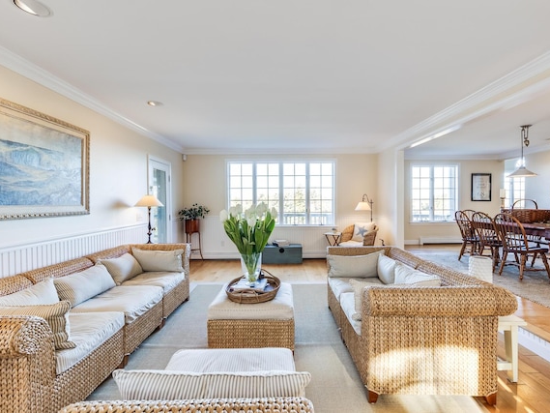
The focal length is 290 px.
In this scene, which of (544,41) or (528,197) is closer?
(544,41)

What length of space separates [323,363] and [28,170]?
9.59 ft

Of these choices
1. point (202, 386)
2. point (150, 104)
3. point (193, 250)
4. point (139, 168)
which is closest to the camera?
point (202, 386)

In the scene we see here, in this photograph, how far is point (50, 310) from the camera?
1.58 metres

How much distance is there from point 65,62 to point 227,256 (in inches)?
182

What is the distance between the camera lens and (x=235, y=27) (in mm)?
1872

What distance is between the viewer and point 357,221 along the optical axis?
633 centimetres

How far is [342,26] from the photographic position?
1858 millimetres

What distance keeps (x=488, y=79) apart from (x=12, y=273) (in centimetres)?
446

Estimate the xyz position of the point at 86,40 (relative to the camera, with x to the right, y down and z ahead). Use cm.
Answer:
(-133, -117, 201)

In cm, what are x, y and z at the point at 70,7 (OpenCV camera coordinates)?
(-120, -116, 167)

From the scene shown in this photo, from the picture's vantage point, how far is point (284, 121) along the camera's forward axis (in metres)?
4.09

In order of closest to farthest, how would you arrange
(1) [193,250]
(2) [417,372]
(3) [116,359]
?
(2) [417,372]
(3) [116,359]
(1) [193,250]

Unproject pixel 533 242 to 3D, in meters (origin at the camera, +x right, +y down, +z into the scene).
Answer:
(4.14, 0.57, 4.59)

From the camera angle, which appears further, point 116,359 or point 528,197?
point 528,197

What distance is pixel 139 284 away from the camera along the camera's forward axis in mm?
2959

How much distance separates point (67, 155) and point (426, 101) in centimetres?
391

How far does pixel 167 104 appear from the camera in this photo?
3.37m

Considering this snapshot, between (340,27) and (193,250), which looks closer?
(340,27)

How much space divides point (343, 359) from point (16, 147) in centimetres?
316

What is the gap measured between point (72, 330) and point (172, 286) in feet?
4.24

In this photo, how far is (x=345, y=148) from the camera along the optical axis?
621 cm

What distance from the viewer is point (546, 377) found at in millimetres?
2046
